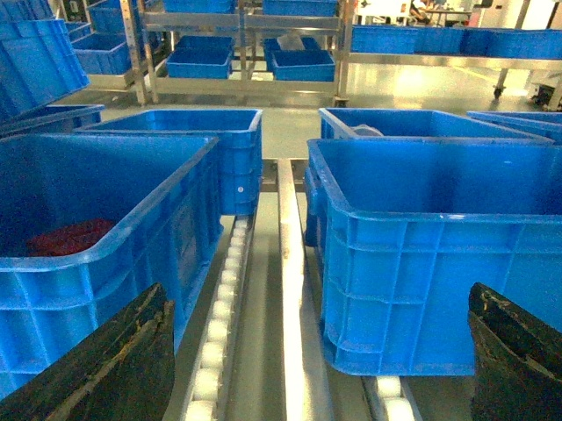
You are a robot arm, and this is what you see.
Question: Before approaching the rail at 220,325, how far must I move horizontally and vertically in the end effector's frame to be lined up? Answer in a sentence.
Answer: You'd move 8.8 centimeters left and 24.4 centimeters down.

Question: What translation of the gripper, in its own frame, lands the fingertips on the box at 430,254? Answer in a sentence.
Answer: Go 10.2 centimeters right, 9.6 centimeters down and 15.1 centimeters forward.

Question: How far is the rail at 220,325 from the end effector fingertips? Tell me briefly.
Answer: Distance from the fingertips to the rail at 220,325: 33.7 centimeters.

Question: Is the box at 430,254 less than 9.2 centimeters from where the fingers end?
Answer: no

